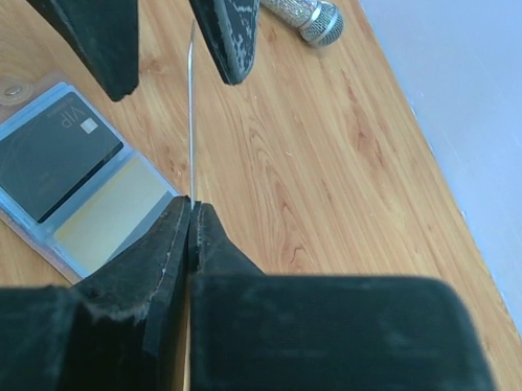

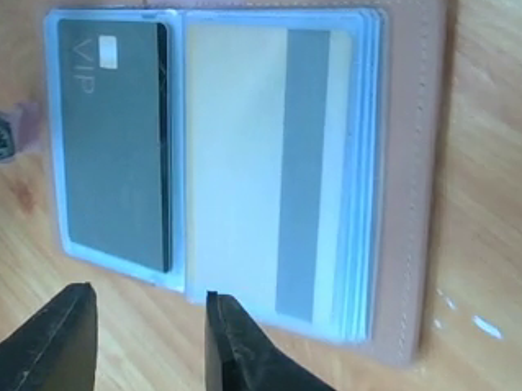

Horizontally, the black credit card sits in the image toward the left.
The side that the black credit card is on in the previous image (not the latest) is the left.
